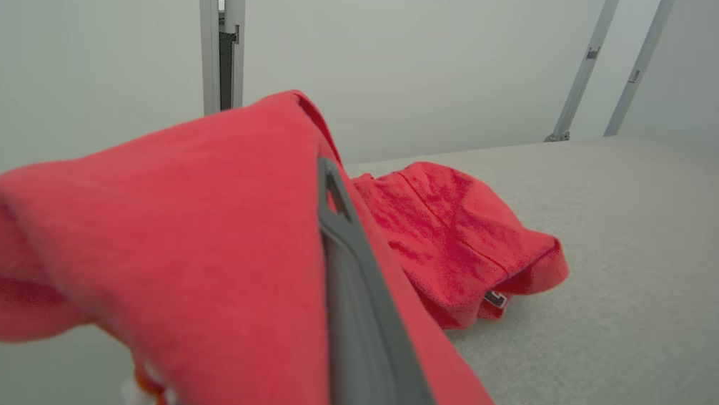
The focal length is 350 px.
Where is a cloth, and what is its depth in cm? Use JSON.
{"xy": [473, 258], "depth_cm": 22.3}
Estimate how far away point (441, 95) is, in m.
0.895
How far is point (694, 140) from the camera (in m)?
0.874
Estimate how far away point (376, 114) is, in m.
0.845
